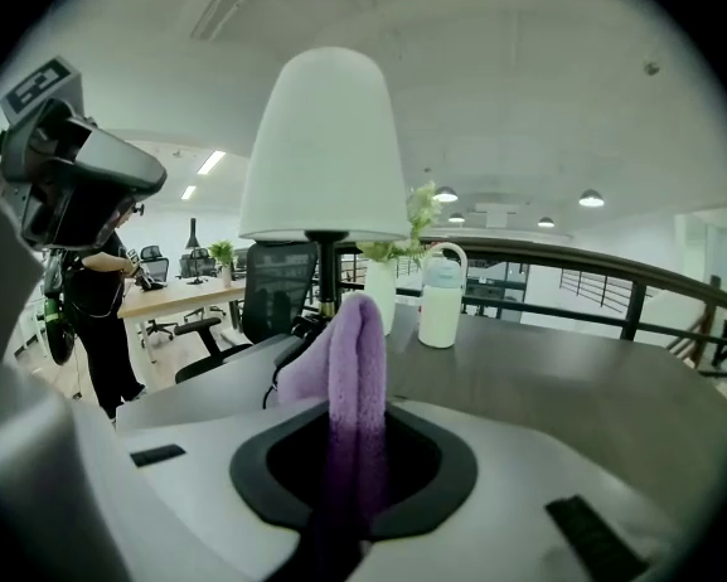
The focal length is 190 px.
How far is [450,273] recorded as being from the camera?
0.363 metres

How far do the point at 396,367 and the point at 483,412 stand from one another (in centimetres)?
15.8

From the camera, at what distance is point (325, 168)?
11.8cm

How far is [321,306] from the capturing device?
0.622 ft

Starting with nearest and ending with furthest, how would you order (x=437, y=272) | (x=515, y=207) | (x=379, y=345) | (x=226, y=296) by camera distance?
(x=379, y=345) < (x=437, y=272) < (x=226, y=296) < (x=515, y=207)

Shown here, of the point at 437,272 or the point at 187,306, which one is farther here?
the point at 187,306

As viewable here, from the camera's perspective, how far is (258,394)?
0.229 m

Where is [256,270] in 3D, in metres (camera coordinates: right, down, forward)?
(-0.571, -0.115, 0.932)

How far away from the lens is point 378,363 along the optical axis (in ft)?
0.294

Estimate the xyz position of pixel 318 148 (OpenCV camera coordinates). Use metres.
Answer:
(-0.032, -0.103, 0.118)

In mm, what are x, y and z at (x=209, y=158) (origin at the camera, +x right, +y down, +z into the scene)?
(-2719, -2423, 2441)

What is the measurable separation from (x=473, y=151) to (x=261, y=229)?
4.853 m

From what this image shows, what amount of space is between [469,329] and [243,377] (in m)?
0.542

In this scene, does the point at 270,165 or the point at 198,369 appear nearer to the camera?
the point at 270,165

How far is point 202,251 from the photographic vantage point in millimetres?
2608

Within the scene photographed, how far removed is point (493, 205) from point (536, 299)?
3598mm

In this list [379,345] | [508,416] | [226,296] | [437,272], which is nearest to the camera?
[379,345]

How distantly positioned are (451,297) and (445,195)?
155.06 inches

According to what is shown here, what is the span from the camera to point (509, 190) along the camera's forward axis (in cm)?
440.5

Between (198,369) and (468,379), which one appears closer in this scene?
(468,379)

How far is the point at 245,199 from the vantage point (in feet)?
0.405

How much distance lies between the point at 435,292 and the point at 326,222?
0.321m

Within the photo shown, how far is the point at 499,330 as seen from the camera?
0.477 m
